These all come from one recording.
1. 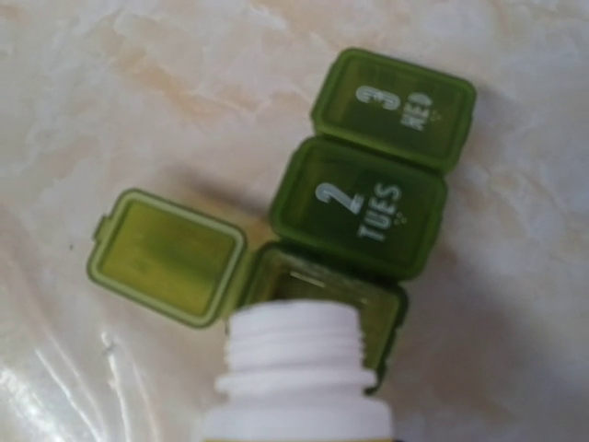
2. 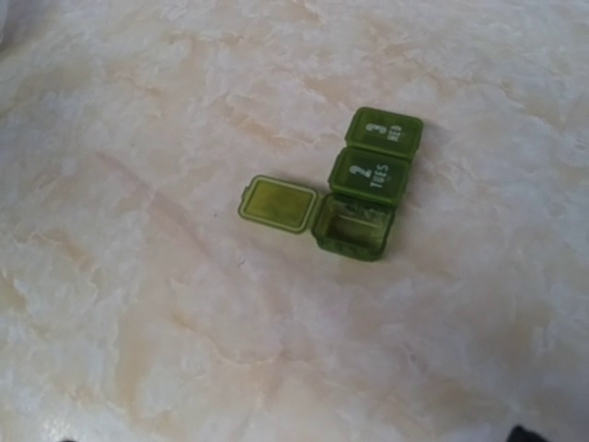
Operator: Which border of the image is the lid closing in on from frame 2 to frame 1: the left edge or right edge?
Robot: left edge
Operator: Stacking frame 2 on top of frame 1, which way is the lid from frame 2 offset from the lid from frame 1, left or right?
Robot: right
